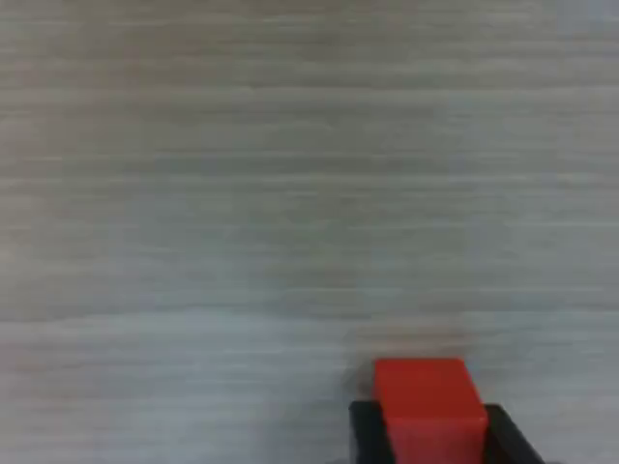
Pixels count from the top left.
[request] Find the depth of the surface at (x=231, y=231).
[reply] Approximately 15.1cm.
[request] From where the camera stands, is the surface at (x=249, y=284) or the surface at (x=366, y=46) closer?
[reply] The surface at (x=366, y=46).
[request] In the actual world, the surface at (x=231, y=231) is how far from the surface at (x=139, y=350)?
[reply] Approximately 4.5cm.
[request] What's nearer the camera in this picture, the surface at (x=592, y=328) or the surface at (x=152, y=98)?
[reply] The surface at (x=152, y=98).
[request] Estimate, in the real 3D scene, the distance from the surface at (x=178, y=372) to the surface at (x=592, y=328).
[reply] Approximately 11.5cm.
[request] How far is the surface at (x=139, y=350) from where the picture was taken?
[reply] Approximately 16.6cm.
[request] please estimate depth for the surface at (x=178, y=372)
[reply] Approximately 16.8cm.
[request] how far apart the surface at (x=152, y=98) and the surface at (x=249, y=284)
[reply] Approximately 5.3cm.
